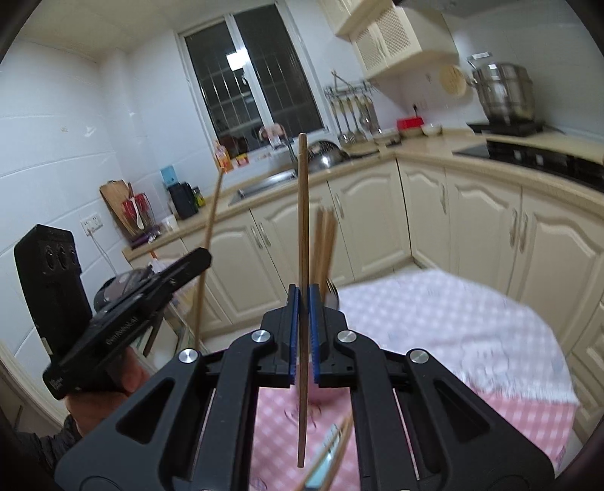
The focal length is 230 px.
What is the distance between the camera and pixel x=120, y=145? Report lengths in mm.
Pixel x=120, y=145 sits about 1193mm away.
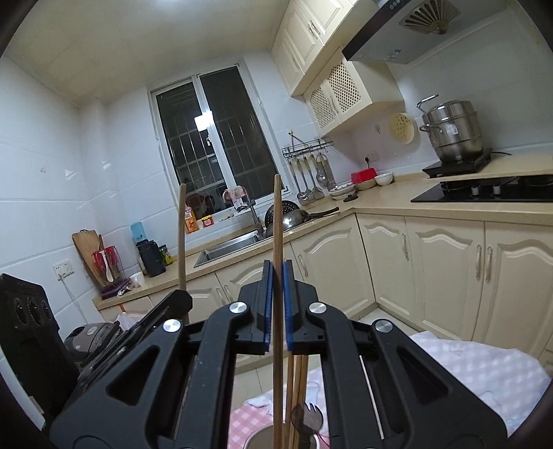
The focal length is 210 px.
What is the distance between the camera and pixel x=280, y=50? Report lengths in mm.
Pixel x=280, y=50 sits about 1438mm away.
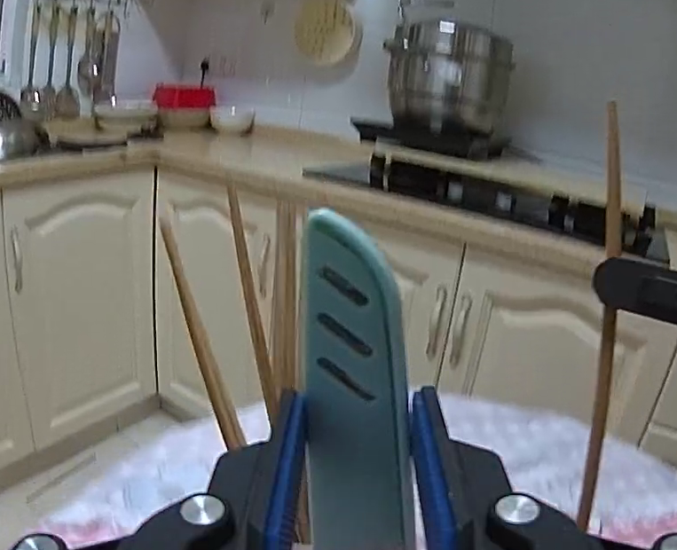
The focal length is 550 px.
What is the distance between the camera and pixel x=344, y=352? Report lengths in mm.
Pixel x=344, y=352 sits about 113mm away.
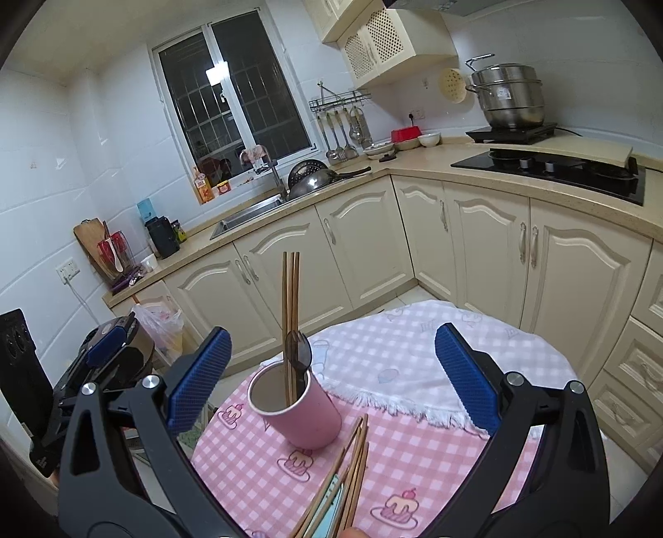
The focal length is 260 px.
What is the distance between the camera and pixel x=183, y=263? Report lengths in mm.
Pixel x=183, y=263 sits about 1084mm away.
